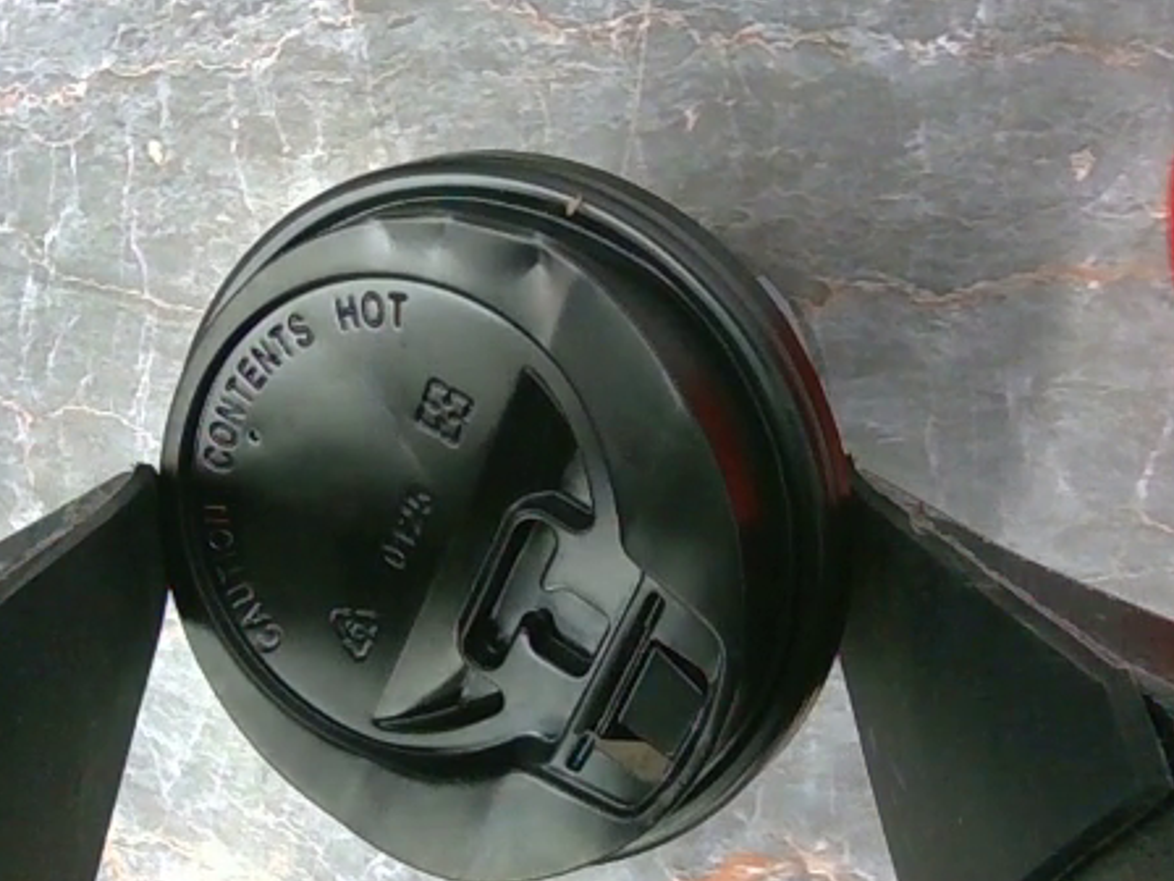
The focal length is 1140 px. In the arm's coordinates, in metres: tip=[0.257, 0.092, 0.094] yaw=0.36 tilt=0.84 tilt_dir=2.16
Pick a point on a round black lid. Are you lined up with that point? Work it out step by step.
Round black lid: pixel (507, 475)
Going straight down, the gripper lands at: (493, 495)
Offset right in the image ≈ 0.007 m
Offset up in the image ≈ 0.007 m
Image right, in the arm's axes = (cos(yaw), sin(yaw)) = (cos(0.36), sin(0.36)) = (0.936, 0.352)
Image up, in the arm's axes = (-sin(yaw), cos(yaw)) = (-0.352, 0.936)
Move = offset right × image right + offset up × image up = 0.007 × (0.936, 0.352) + 0.007 × (-0.352, 0.936) = (0.004, 0.009) m
Goal = tip + move = (0.257, 0.092) + (0.004, 0.009) = (0.261, 0.101) m
Length of the move = √(0.004² + 0.009²) = 0.010 m
Lined up (within 0.02 m)? 0.010 < 0.02, so yes
